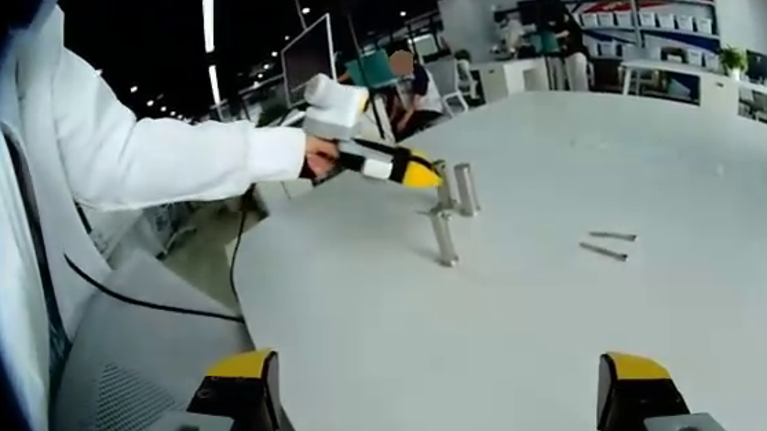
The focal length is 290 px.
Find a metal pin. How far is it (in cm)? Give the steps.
Position in the image: (466, 186)
Edges: (460, 164), (471, 216)
Apparent size = √((471 - 460)² + (216 - 164)²) = 53 px
True size ≈ 6.6 cm
Distance from the camera = focal length × true size / apparent size = 290 × 6.6 / 53 = 36.1 cm
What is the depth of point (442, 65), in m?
2.656
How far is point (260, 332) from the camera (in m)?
0.272
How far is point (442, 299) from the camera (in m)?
0.258
